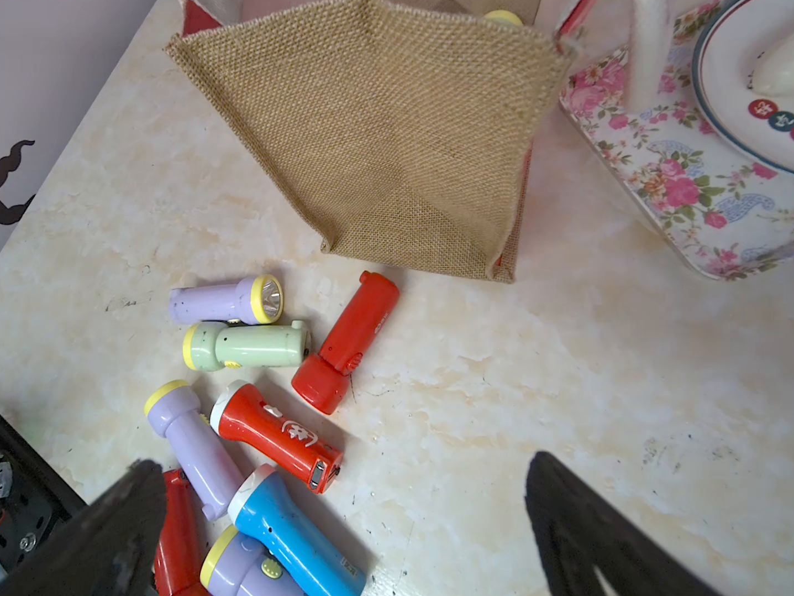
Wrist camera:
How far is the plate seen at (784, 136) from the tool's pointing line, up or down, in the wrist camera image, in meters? 0.043 m up
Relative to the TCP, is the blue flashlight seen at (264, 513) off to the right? Nope
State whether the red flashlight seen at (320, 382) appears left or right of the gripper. Left
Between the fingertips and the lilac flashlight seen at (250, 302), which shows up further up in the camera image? The lilac flashlight seen at (250, 302)
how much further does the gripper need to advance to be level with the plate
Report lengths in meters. 0.249 m
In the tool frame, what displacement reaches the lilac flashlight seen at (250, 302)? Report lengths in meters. 0.094 m left, 0.099 m down, 0.242 m forward
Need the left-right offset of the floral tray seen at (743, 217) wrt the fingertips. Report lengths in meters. 0.313 m right
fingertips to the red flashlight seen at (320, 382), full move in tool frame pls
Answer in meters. 0.023 m left, 0.134 m down, 0.179 m forward
